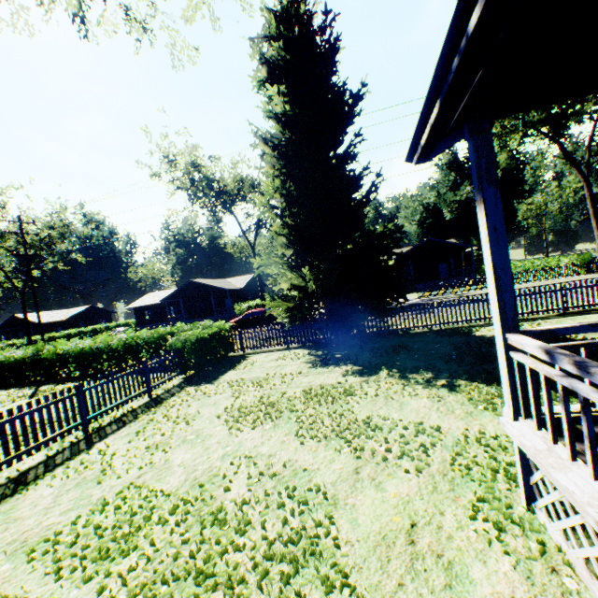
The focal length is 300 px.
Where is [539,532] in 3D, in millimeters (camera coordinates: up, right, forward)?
(-2450, 2529, 3143)

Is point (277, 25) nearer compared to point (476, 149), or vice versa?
point (476, 149)

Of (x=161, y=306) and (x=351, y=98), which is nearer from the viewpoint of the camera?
(x=351, y=98)

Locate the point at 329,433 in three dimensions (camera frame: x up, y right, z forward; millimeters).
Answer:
(-2689, 609, 5996)

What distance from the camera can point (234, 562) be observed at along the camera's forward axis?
11.1 feet

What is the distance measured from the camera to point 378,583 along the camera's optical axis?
2.91 meters

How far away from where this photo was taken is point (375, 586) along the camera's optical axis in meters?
2.89

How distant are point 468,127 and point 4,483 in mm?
10164

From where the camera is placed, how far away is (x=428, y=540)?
10.8ft

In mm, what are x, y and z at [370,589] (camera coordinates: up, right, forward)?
(-2782, 685, 2867)

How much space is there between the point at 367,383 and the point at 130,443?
6142 millimetres

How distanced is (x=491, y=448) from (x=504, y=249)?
3196 millimetres

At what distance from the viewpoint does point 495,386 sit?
22.0 feet

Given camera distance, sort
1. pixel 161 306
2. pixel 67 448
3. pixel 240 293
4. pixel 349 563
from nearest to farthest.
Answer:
pixel 349 563 < pixel 67 448 < pixel 240 293 < pixel 161 306

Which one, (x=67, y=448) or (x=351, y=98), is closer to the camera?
(x=67, y=448)

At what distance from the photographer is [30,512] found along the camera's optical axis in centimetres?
500

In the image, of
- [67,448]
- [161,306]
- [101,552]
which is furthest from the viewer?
[161,306]

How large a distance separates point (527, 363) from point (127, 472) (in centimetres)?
675

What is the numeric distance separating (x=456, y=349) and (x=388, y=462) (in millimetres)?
6752

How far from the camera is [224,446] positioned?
6.17 meters

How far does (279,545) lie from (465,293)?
27.6m

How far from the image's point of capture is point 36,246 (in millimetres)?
40969

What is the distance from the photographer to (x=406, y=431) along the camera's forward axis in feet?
18.1
